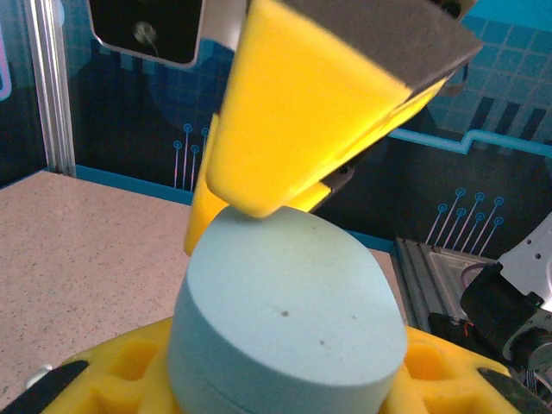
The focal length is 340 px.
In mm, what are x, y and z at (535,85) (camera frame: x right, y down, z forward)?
(414, -193, 531)

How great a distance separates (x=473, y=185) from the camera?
612 millimetres

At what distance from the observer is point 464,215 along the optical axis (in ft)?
2.09

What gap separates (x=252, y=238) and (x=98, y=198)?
632 mm

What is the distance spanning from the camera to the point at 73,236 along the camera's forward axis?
50.6cm

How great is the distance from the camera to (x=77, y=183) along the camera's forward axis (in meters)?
0.65

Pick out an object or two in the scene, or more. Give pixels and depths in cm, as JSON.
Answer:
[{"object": "pale blue charging case", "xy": [285, 319], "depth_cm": 4.9}]

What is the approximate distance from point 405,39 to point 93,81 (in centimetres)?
72.3

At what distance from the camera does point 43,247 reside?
0.47 m

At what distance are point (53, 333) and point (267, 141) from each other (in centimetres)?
41.2

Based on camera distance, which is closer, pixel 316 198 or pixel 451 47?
pixel 451 47

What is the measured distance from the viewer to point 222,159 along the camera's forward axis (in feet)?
0.21

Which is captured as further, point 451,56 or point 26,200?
point 26,200

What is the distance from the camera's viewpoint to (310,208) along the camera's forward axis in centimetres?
13.1

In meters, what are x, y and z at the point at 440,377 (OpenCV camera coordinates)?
(0.031, 0.032, 0.062)

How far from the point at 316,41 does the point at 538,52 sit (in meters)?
0.64

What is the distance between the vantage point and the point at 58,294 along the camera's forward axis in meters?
0.41

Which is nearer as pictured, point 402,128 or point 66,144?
point 402,128
